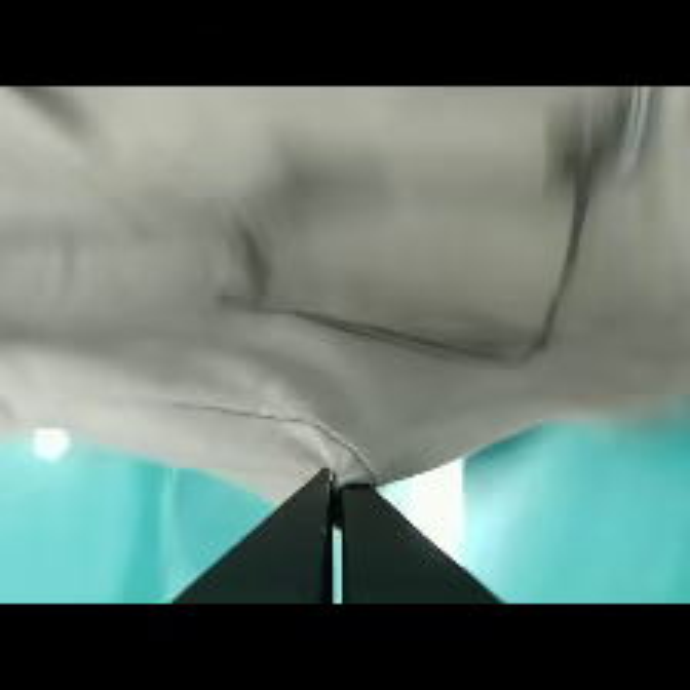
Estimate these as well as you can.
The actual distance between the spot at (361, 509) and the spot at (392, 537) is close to 1.5 cm.
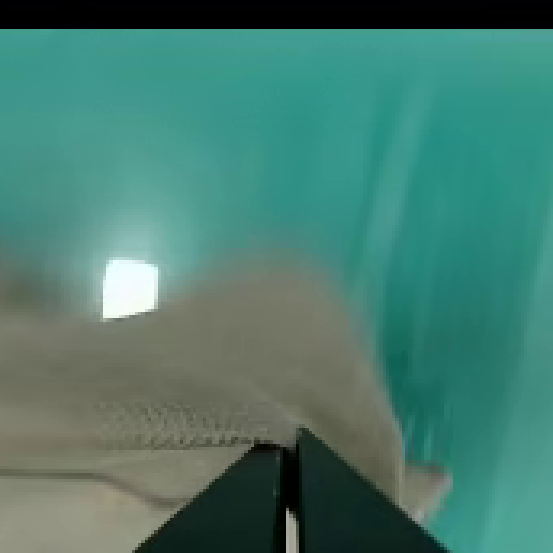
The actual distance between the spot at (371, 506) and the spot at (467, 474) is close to 33.5 cm.
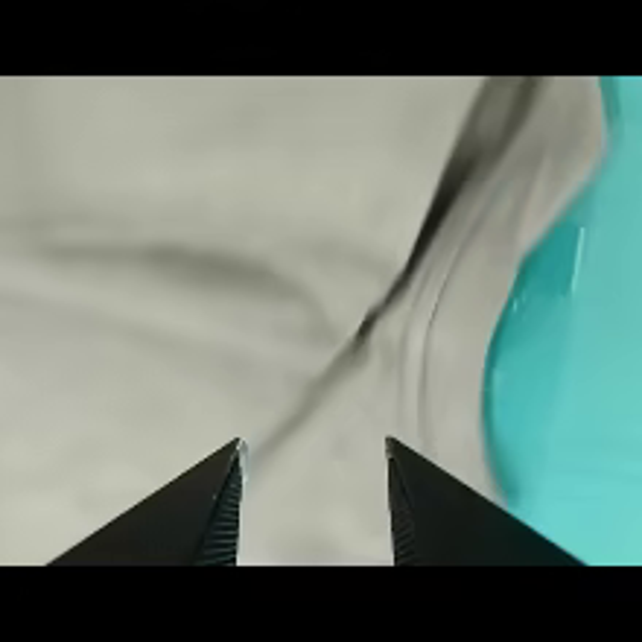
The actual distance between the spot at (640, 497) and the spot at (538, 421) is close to 5.2 cm.
